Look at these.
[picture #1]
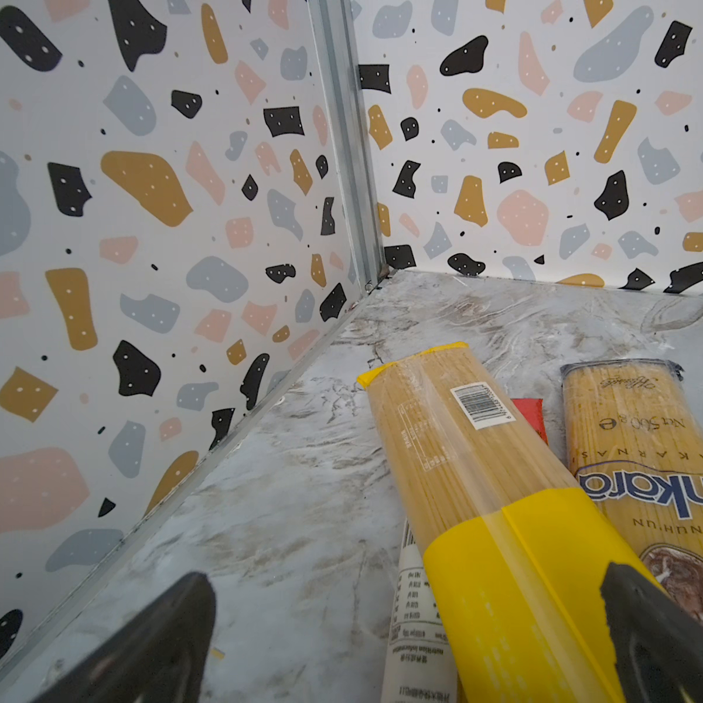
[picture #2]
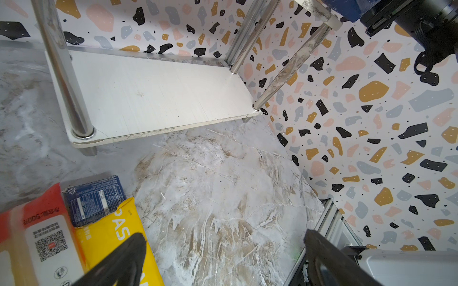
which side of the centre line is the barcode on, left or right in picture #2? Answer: left
